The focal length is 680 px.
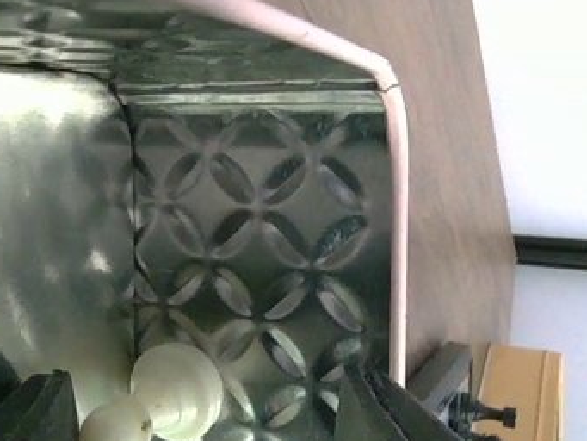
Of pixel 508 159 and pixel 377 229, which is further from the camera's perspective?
pixel 508 159

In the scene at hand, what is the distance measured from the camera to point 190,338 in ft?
0.381

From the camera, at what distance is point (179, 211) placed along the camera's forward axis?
11.4 cm

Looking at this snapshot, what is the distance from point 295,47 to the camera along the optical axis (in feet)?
0.253

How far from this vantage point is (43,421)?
0.078 m

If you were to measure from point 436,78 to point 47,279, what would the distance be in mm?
307

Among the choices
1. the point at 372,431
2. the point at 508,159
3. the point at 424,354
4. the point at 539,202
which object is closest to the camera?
the point at 372,431

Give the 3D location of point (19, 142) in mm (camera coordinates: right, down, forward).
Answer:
(-39, -11, 91)

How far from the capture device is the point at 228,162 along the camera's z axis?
10.8cm

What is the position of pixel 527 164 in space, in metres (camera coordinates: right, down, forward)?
(0.242, -0.060, 0.737)

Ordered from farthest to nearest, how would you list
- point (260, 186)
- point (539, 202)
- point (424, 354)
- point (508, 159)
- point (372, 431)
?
point (539, 202), point (508, 159), point (424, 354), point (260, 186), point (372, 431)

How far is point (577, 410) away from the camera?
2.652 feet

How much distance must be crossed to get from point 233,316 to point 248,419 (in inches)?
0.66

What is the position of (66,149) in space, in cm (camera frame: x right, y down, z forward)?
(-3.5, -1.1, 10.0)

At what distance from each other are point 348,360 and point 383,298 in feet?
0.037

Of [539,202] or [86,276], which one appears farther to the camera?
[539,202]

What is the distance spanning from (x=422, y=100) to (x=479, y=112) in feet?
0.650

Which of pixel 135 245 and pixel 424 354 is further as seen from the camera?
pixel 424 354

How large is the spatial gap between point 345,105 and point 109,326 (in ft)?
0.179

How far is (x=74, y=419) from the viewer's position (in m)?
0.101

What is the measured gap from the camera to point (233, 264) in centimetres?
11.0

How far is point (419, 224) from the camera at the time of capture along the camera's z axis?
350mm

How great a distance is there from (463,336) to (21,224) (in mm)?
442
